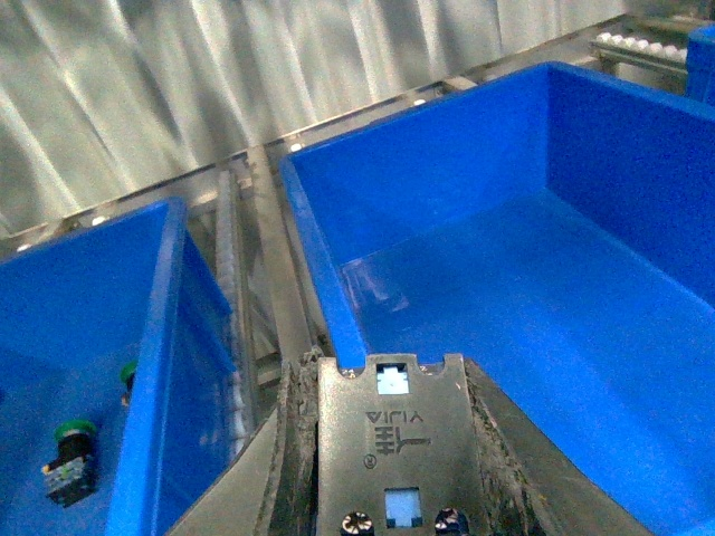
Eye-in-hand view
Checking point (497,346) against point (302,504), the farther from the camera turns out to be point (497,346).
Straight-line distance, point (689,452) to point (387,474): 36.6 centimeters.
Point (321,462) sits 7.8 centimeters from the camera.
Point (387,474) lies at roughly 7.9 centimeters from the camera.
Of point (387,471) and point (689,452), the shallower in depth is point (387,471).
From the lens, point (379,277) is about 58.7 centimeters away.
